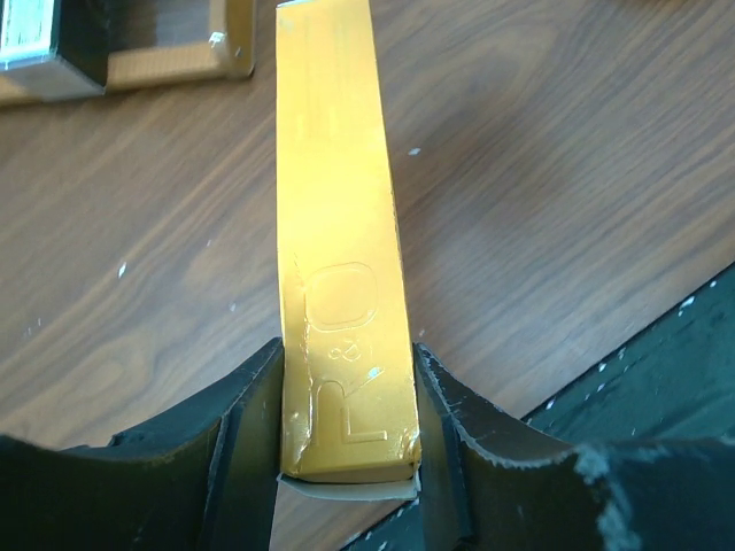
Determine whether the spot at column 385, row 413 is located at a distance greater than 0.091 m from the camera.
yep
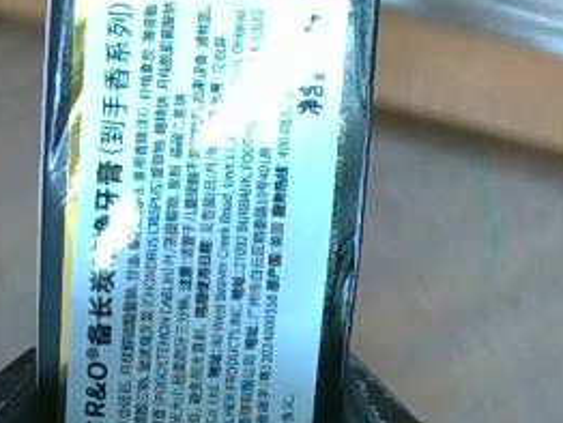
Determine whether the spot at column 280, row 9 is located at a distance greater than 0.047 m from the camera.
yep
